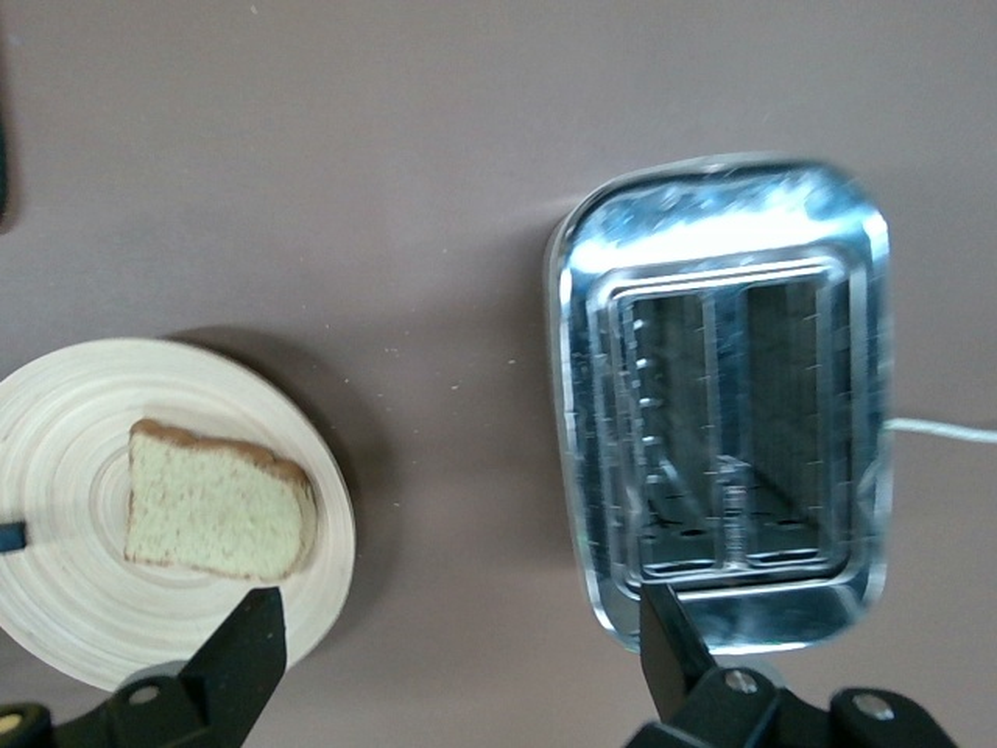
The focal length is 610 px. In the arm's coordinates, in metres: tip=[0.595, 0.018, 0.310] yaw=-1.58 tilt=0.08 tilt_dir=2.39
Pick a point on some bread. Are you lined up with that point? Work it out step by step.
Bread: at (223, 507)
Spot straight below the gripper: (507, 383)
Error right in the image: about -0.218 m
Error up in the image: about -0.091 m
Image right, in the arm's axes = (cos(yaw), sin(yaw)) = (cos(-1.58), sin(-1.58)) = (-0.009, -1.000)
Image up, in the arm's axes = (-sin(yaw), cos(yaw)) = (1.000, -0.009)
Move = error right * image right + error up * image up = -0.218 * (-0.009, -1.000) + (-0.091) * (1.000, -0.009) = (-0.089, 0.219) m
Goal = tip + move = (0.595, 0.018) + (-0.089, 0.219) = (0.506, 0.237) m
Distance to move = sqrt((-0.089)^2 + 0.219^2) = 0.236 m
Lined up (within 0.02 m)? 0.236 >= 0.02, so no
